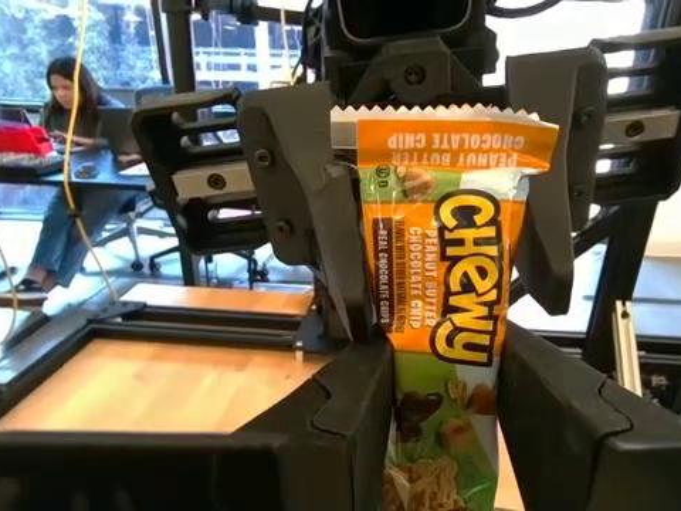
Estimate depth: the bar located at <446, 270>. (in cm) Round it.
9 cm
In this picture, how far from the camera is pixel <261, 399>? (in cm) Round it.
57 cm
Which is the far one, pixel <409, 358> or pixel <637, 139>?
pixel <637, 139>
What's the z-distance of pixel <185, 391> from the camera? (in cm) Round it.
59 cm
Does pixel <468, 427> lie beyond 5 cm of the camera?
yep
